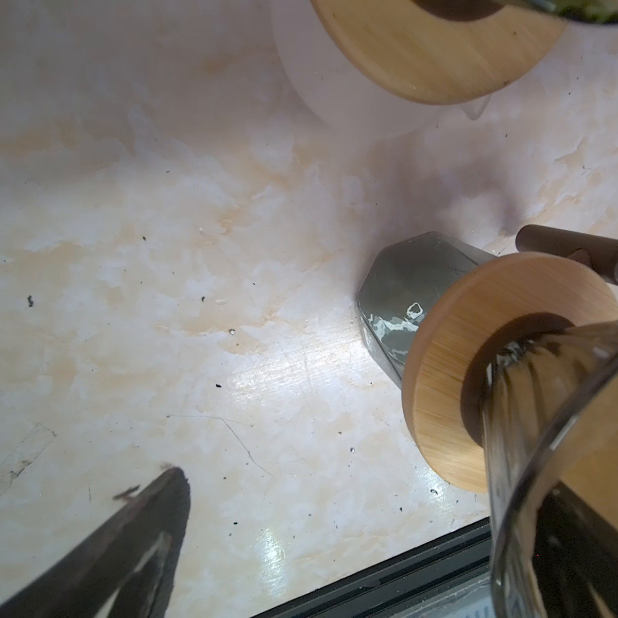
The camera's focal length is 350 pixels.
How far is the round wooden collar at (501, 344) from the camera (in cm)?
13.2
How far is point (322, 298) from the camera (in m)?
0.224
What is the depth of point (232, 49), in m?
0.176
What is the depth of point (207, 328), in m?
0.211
